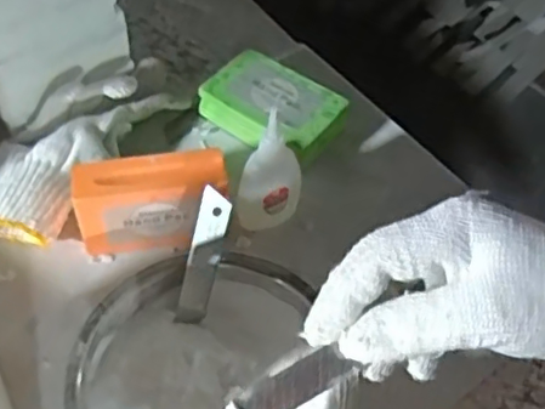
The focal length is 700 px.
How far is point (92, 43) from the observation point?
466mm

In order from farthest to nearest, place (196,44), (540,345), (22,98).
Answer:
1. (196,44)
2. (22,98)
3. (540,345)

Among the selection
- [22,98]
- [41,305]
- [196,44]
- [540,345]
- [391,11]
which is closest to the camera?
[540,345]

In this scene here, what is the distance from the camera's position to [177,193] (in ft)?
1.368

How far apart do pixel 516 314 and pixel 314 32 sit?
1.484m

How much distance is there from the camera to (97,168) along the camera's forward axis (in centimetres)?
41.5

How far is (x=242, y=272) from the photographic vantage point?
41.3 cm

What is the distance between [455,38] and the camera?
1.531 m

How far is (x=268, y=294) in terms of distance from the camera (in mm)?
410

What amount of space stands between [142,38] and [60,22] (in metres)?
0.145

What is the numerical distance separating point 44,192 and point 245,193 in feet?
0.419

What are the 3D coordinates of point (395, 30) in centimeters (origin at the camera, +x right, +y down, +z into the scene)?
(28.3, -40.1, 162.6)

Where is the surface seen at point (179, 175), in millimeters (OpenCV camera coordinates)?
(-56, -18, 419)

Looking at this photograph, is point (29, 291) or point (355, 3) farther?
point (355, 3)

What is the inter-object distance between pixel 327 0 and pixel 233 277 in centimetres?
135.4

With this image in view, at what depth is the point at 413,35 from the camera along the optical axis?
162.5cm

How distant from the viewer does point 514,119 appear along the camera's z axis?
69.82 inches

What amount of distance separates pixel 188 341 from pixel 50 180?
143 millimetres

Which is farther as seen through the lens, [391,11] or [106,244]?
[391,11]

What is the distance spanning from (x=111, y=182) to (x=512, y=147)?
58.22 inches

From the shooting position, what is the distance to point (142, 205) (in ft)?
1.378

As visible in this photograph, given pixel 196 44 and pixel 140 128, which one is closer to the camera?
pixel 140 128

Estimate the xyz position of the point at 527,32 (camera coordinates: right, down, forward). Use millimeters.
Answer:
(537, -364, 1492)
